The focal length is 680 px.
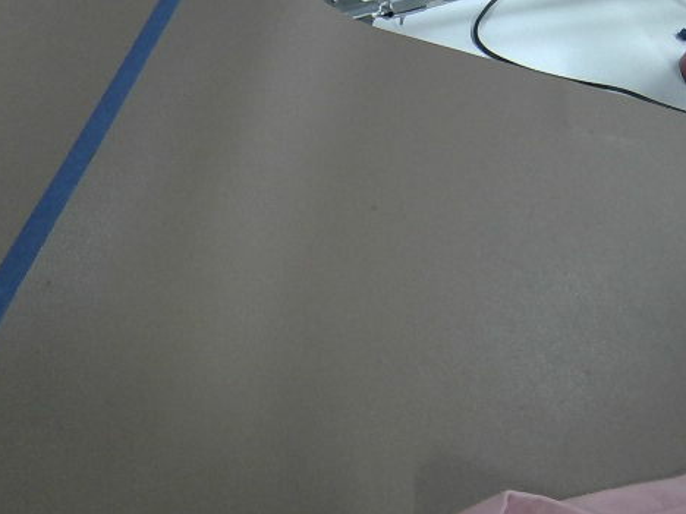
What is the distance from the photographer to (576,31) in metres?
0.564

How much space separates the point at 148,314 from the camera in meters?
0.238

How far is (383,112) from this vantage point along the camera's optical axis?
1.044 feet

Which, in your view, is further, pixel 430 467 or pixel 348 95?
pixel 348 95

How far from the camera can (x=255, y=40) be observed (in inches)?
13.01

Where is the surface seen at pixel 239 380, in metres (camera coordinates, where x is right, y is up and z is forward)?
(-0.035, -0.042, 0.230)

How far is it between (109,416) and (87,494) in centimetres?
2.5

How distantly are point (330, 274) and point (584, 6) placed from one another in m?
0.438

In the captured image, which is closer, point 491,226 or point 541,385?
point 541,385

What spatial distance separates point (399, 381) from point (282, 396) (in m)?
0.042

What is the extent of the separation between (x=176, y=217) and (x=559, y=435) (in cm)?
16.3

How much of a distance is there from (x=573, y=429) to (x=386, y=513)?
0.251 ft

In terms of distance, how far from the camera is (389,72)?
334 millimetres

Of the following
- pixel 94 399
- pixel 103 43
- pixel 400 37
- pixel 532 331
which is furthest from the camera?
pixel 400 37

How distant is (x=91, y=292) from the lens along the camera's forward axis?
239 millimetres

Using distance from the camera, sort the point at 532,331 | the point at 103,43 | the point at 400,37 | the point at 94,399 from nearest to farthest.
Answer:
the point at 94,399, the point at 532,331, the point at 103,43, the point at 400,37

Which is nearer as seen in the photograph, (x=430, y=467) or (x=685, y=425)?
(x=430, y=467)

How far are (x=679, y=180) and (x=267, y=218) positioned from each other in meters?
0.195

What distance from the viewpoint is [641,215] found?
0.309 m

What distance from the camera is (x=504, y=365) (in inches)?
9.95

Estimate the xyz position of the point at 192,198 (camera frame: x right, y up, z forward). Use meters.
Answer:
(-0.060, 0.023, 0.271)

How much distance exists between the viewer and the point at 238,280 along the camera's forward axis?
0.829ft

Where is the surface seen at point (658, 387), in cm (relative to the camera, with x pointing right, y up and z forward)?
(11.9, -4.9, 25.9)
